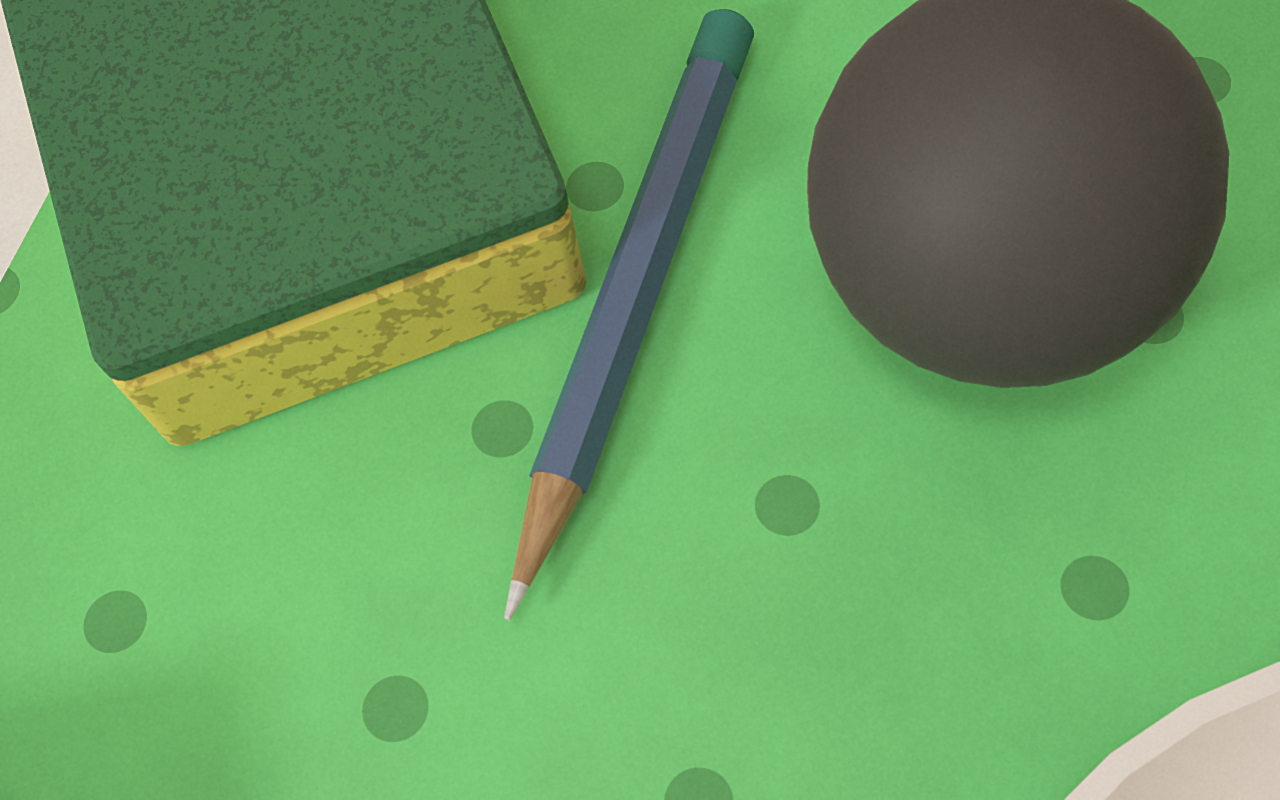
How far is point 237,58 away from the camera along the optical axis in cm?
23.1

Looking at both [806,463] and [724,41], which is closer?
[806,463]

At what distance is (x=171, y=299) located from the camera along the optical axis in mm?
215

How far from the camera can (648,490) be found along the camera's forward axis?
0.230 meters

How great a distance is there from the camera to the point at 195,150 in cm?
22.5

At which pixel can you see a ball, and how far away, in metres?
[1018, 185], 0.187 metres

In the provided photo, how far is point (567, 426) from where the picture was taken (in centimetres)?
22.6

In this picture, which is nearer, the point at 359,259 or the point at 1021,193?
the point at 1021,193

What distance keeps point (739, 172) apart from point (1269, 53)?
0.090 meters

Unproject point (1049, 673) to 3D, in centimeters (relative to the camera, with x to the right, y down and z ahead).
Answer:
(5.7, 3.8, 21.4)

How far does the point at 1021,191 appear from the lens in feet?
0.613

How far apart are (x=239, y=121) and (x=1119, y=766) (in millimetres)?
150

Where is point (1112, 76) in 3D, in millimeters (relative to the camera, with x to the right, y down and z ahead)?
(58, -40, 188)

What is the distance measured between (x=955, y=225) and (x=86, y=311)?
0.119m

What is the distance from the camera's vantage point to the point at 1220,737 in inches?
7.07

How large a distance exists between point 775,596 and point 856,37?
0.327 feet

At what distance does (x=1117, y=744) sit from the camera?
0.209 metres

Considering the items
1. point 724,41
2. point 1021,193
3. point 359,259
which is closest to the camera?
point 1021,193
